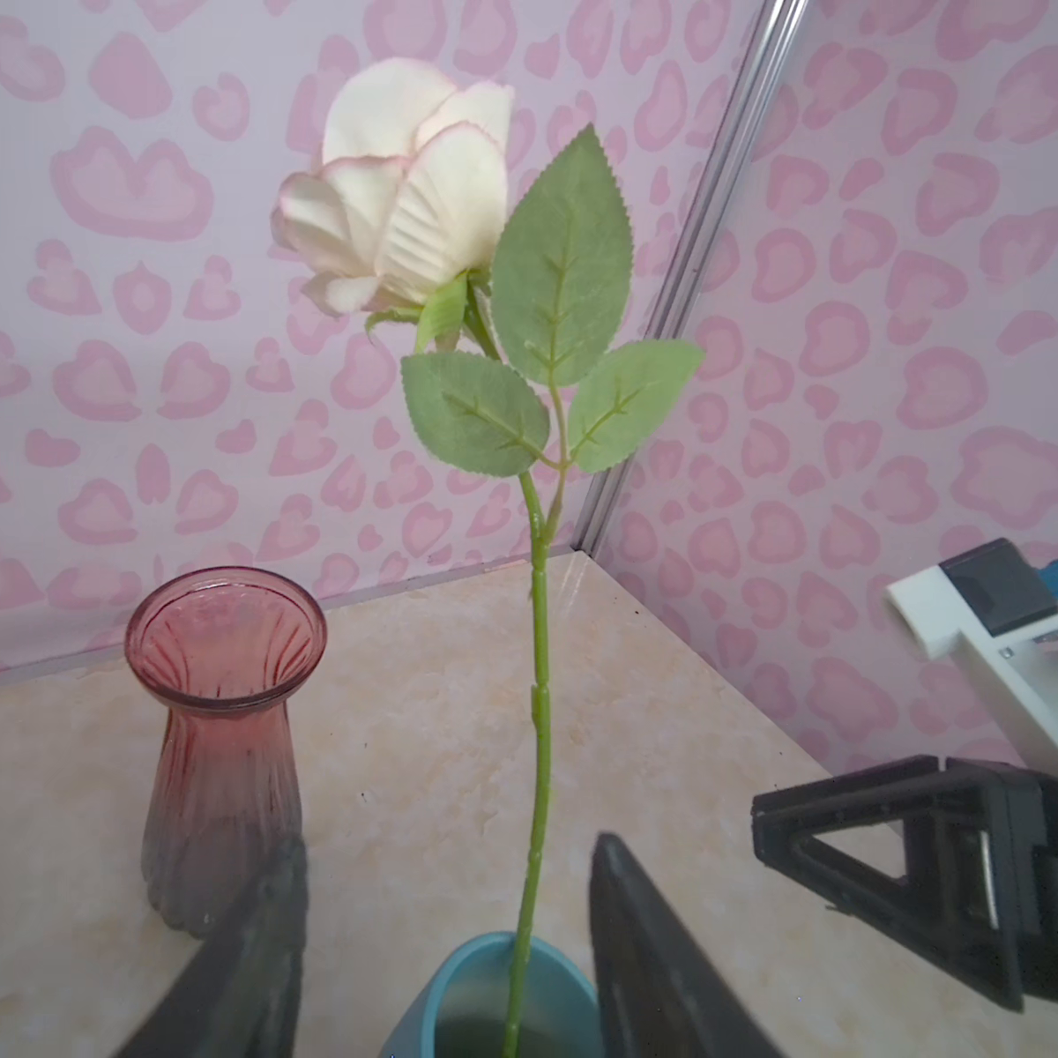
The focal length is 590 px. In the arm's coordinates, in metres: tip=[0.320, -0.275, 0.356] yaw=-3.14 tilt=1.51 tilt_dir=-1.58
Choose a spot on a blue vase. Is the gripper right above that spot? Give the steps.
Blue vase: at (490, 990)
Going straight down, the gripper lands: below the picture
Gap right in the picture ~ 0.052 m
Gap up in the picture ~ 0.055 m
Picture right, in the arm's axes = (cos(yaw), sin(yaw)) = (cos(-3.14), sin(-3.14)) = (-1.000, -0.002)
Picture up, in the arm's axes = (-sin(yaw), cos(yaw)) = (0.002, -1.000)
Move = gap right * picture right + gap up * picture up = 0.052 * (-1.000, -0.002) + 0.055 * (0.002, -1.000) = (-0.052, -0.055) m
Target = tip + move = (0.320, -0.275) + (-0.052, -0.055) = (0.268, -0.330) m
Distance to move = sqrt((-0.052)**2 + (-0.055)**2) = 0.076 m
Lined up (within 0.02 m)? 0.076 >= 0.02, so no
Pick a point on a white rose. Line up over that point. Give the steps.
White rose: at (407, 192)
Going straight down, the gripper lands: below the picture
Gap right in the picture ~ -0.025 m
Gap up in the picture ~ 0.097 m
Picture right, in the arm's axes = (cos(yaw), sin(yaw)) = (cos(-3.14), sin(-3.14)) = (-1.000, -0.002)
Picture up, in the arm's axes = (-sin(yaw), cos(yaw)) = (0.002, -1.000)
Move = gap right * picture right + gap up * picture up = -0.025 * (-1.000, -0.002) + 0.097 * (0.002, -1.000) = (0.025, -0.097) m
Target = tip + move = (0.320, -0.275) + (0.025, -0.097) = (0.345, -0.372) m
Distance to move = sqrt(0.025**2 + (-0.097)**2) = 0.100 m
Lined up already (within 0.02 m)? 0.100 >= 0.02, so no
